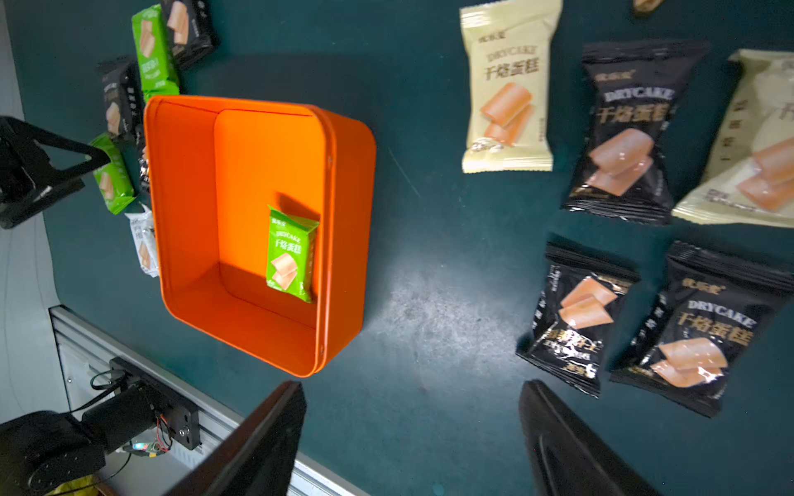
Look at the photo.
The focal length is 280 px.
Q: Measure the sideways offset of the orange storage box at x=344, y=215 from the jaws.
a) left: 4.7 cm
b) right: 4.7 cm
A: a)
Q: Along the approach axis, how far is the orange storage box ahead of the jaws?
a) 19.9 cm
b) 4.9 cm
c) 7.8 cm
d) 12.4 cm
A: d)
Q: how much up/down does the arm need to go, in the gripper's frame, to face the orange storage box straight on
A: up: 1.6 cm
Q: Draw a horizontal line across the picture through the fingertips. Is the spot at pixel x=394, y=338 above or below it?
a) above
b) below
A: a)
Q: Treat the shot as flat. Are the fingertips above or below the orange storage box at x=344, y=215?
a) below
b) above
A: a)
